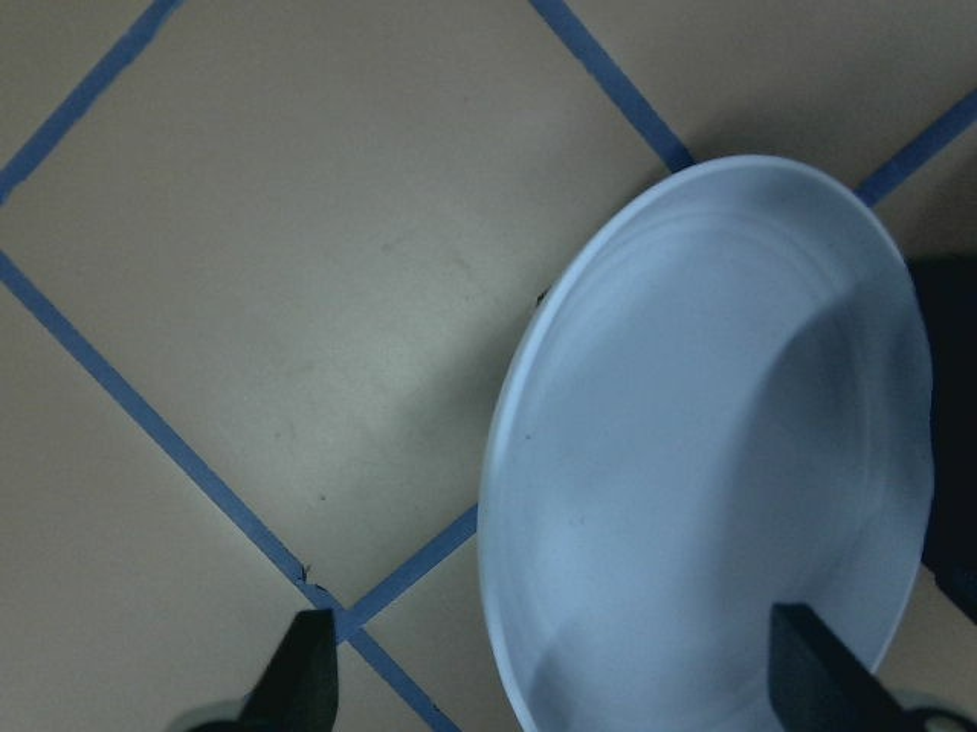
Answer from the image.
Estimate how far the white bowl @ (707, 456) sits to the left or right of the gripper tips. Use millimetres. Count right as positive.
Answer:
69
How much up-down offset separates the white bowl @ (707, 456) from the TCP's approach line in the tool frame in millimetres? Positive means up.
Answer:
11
How far does the TCP still need to travel forward to reach the level of the white bowl @ (707, 456) in millimetres?
Answer:
112
